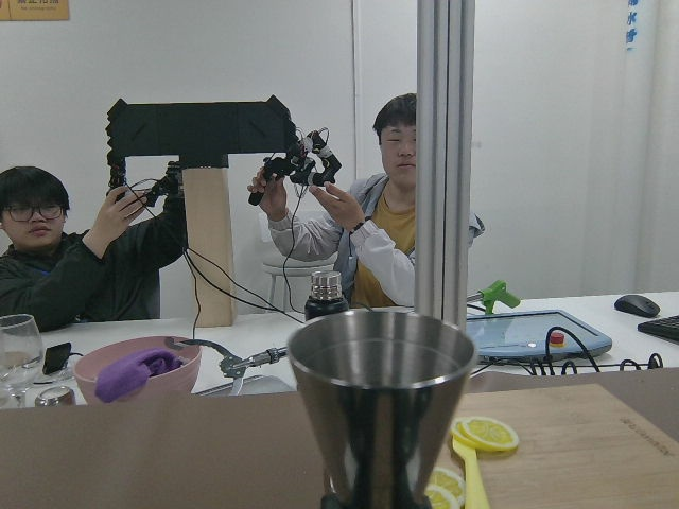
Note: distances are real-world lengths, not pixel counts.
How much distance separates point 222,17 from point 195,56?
0.221m

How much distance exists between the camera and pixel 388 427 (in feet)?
0.397

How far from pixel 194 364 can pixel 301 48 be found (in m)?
1.998

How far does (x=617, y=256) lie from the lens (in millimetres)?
2408

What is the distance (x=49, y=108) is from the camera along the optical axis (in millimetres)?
2309

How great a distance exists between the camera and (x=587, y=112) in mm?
2595

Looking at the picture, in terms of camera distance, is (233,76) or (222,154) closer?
(222,154)

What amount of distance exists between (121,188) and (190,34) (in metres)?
1.380

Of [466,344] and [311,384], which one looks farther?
[466,344]

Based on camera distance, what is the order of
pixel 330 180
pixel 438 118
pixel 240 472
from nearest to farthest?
pixel 240 472
pixel 438 118
pixel 330 180

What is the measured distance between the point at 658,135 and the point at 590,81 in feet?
1.666

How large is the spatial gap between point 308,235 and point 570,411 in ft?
3.519

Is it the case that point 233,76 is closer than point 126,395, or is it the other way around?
point 126,395

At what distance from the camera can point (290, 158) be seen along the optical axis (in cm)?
123.6

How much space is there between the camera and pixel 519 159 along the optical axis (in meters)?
2.607

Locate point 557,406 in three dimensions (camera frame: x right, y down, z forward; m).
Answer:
(0.250, 0.172, 0.566)

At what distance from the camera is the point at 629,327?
1.154 meters

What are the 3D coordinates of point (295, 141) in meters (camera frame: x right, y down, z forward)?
(-0.110, -0.285, 1.213)

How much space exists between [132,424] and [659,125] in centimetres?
249.5

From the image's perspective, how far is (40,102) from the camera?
2.298m

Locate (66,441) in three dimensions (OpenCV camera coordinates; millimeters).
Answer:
(-306, 206, 550)

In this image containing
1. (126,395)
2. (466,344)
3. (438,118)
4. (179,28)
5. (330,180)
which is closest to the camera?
(466,344)

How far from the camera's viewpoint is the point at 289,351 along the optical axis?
0.526ft
